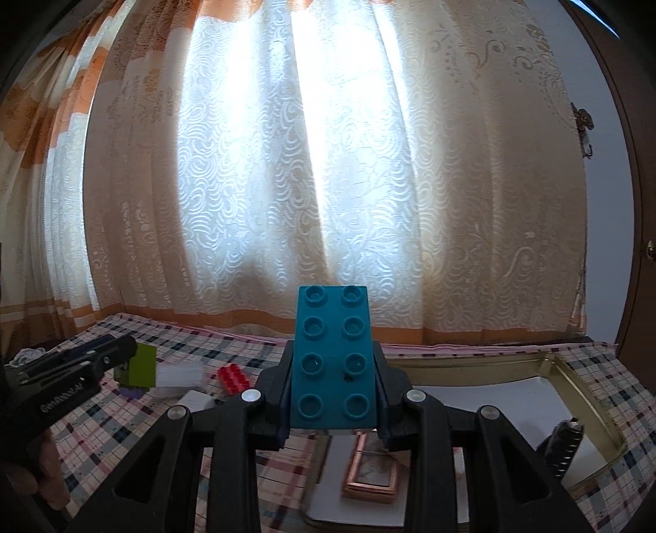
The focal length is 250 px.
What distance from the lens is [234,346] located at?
1.320 ft

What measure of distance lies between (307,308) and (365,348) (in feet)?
0.097

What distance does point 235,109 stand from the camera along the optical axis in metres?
0.335

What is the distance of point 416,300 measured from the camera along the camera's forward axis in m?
0.366

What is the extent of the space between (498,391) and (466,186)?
27.7cm

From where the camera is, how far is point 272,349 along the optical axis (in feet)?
1.279

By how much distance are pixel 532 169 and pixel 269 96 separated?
41.5 cm

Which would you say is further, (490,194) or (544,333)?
(544,333)

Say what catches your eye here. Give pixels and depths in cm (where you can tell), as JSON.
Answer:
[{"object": "teal brick", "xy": [334, 356], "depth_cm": 9.3}, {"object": "gold box", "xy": [574, 388]}]

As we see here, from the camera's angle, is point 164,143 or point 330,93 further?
point 164,143

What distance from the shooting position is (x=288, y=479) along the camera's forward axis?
0.552 feet

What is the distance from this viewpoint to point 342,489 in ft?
0.469

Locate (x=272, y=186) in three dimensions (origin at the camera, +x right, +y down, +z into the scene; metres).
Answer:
(-0.089, -0.145, 0.354)

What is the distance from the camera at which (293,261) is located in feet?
1.248

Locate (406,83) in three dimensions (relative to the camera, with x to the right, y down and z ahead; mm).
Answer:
(118, -311, 289)

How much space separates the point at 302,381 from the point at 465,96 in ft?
1.319

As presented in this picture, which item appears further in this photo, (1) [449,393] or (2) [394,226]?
(2) [394,226]

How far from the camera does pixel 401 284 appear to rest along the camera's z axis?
0.360 meters
